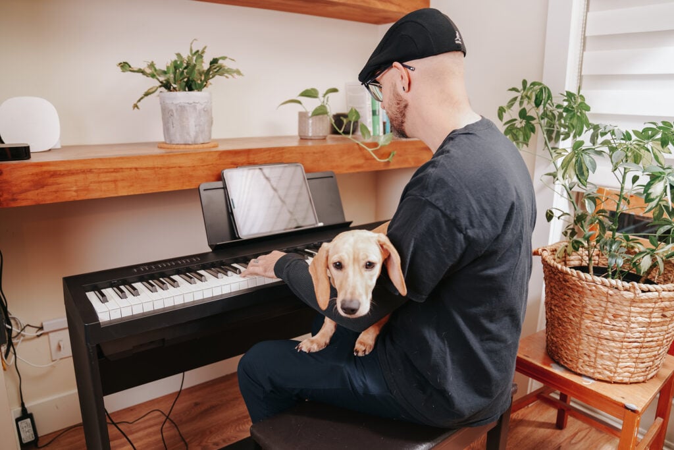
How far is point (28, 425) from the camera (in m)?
1.86
